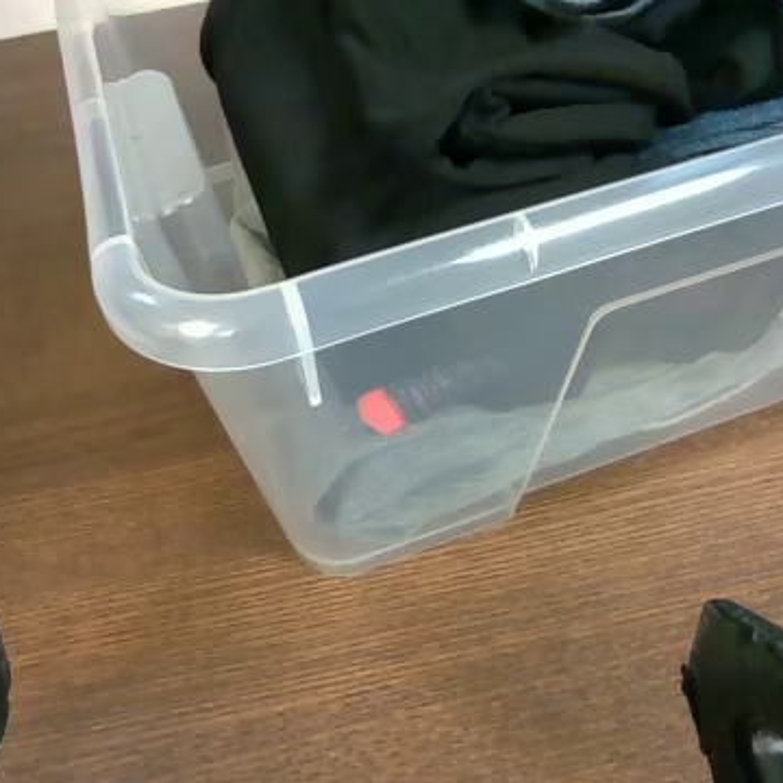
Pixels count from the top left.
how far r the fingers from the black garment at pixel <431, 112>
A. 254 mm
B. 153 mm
B

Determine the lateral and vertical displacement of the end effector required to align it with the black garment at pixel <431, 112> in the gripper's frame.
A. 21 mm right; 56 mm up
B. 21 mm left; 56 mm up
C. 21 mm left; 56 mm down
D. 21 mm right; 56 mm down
A

